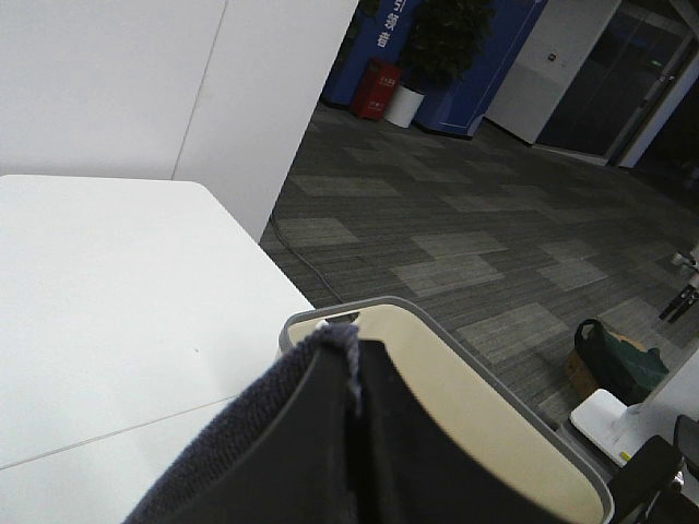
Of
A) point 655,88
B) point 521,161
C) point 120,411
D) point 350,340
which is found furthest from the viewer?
point 655,88

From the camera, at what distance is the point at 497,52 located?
6.09 meters

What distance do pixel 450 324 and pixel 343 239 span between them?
0.77 meters

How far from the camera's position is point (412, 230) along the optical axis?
139.01 inches

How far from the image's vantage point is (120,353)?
754 millimetres

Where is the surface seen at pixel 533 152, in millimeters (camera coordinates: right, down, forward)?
(2548, -1171, 7407)

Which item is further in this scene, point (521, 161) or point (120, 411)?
point (521, 161)

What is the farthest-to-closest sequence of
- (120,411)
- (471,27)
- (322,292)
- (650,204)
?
1. (650,204)
2. (471,27)
3. (322,292)
4. (120,411)

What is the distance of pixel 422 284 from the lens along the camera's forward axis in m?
2.94

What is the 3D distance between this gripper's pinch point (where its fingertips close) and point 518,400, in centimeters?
63.8

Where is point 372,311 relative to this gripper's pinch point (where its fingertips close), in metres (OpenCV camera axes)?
(0.035, 0.068, 0.605)

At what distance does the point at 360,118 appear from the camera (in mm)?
5563

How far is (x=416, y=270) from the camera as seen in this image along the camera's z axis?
3059mm

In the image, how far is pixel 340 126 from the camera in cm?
498.9

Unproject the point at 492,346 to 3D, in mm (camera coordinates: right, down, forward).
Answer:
(714, 537, 2666)

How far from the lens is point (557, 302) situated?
3.45 m

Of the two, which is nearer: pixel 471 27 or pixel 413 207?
pixel 413 207

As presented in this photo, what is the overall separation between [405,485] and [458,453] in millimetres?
13

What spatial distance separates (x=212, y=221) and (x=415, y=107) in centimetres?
504.1

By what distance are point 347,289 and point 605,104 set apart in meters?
6.64

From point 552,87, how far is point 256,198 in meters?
6.63

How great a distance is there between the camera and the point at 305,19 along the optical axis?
133.8 cm

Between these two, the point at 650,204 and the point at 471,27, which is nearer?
the point at 471,27

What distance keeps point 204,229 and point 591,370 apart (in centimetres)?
211.0

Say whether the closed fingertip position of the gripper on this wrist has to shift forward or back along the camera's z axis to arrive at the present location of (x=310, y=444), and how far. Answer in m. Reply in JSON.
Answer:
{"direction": "back", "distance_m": 0.043}

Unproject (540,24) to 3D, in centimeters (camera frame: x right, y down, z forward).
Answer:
(255.6, -282.8, 720.7)

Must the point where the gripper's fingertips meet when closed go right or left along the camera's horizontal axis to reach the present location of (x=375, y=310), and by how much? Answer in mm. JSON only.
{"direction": "right", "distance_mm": 38}
